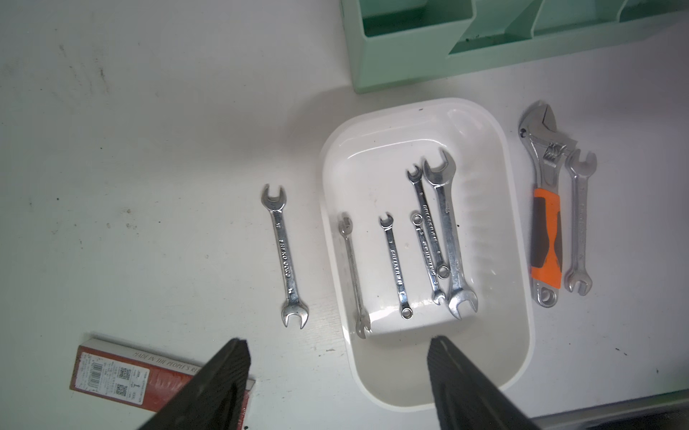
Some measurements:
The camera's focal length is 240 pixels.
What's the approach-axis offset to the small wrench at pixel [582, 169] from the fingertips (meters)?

Measured along the approach axis, the fingertips are short of the small wrench at pixel [582, 169] by 0.195 m.

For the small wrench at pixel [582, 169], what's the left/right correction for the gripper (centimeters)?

The arm's lateral step to align the jaws with the small wrench at pixel [582, 169] is 26.7 cm right.

